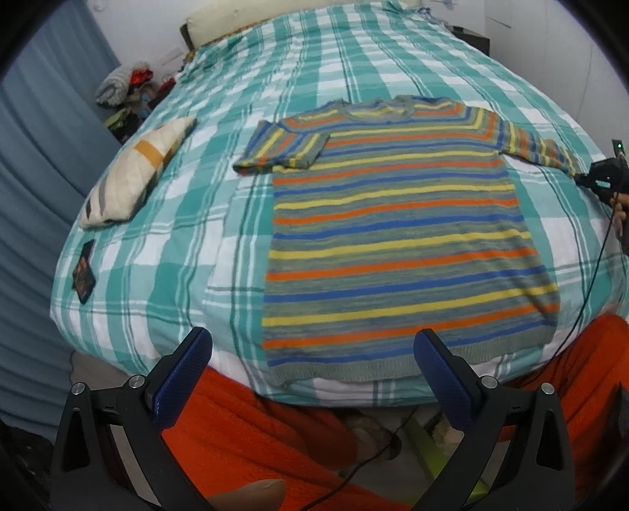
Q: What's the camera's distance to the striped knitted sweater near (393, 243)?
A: About 27.9 centimetres.
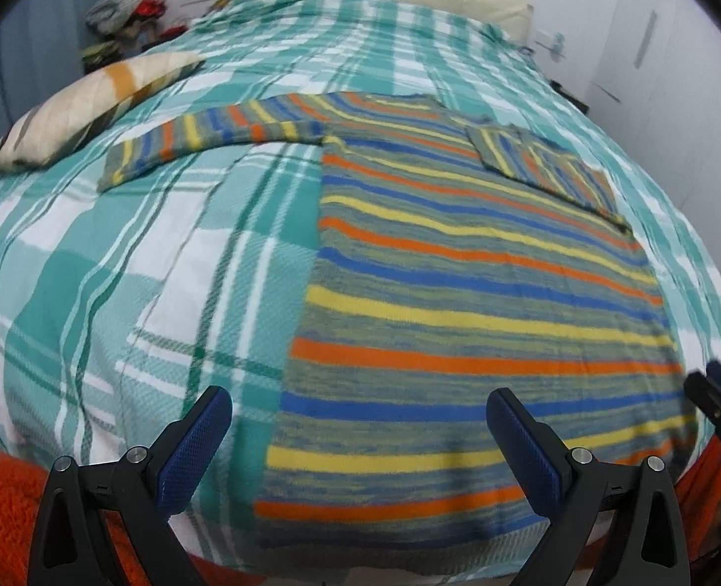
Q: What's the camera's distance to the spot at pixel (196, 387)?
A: About 12.9 centimetres.
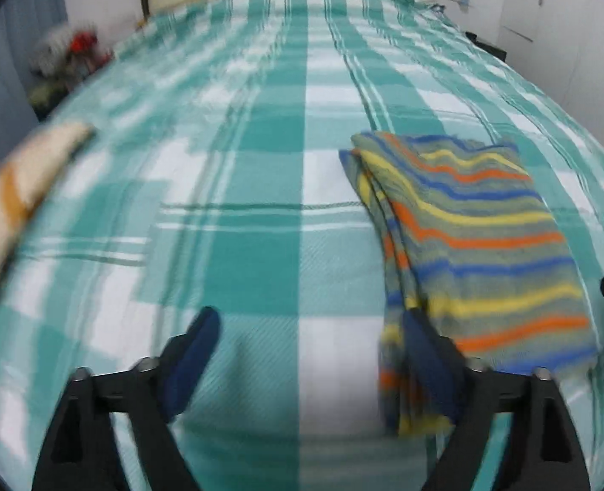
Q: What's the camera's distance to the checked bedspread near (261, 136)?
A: About 28.7 centimetres.
